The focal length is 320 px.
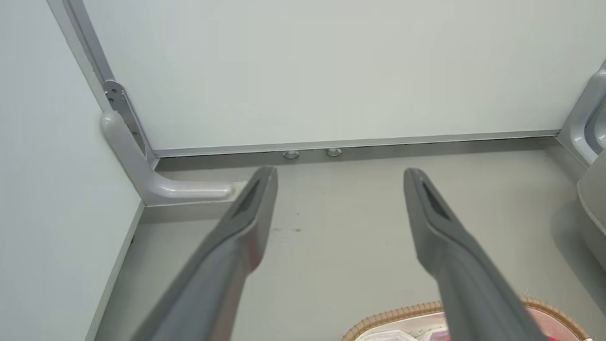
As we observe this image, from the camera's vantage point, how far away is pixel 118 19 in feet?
1.601

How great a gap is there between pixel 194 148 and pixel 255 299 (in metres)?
0.328

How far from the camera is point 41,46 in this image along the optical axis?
35.4 centimetres

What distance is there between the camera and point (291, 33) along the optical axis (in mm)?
514

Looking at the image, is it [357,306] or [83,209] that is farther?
[357,306]

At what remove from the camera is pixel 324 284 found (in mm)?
537

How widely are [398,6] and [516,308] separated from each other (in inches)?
20.99

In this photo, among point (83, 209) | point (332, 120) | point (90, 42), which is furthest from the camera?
point (332, 120)

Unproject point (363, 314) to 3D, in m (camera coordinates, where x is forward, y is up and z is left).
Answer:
(0.497, -0.226, -0.096)

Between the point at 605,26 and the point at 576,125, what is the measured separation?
23.2 cm

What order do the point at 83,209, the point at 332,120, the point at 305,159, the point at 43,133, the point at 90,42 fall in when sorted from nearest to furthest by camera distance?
the point at 43,133
the point at 83,209
the point at 90,42
the point at 332,120
the point at 305,159

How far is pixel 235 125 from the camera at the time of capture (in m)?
0.636

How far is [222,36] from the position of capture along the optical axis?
0.513 metres

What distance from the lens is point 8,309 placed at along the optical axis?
305 millimetres

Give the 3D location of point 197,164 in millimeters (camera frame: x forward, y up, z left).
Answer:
(751, 14, 238)

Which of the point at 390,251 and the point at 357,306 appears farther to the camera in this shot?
the point at 390,251

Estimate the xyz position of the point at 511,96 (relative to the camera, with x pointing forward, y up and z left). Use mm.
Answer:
(621, 157, -440)

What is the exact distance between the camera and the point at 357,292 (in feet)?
1.719

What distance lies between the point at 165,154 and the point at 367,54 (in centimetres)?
45.1

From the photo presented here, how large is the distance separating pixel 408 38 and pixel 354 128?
20.5cm

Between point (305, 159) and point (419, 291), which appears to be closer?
point (419, 291)

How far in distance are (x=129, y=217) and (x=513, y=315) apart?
1.860 feet

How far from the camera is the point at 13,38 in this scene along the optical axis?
0.317 meters
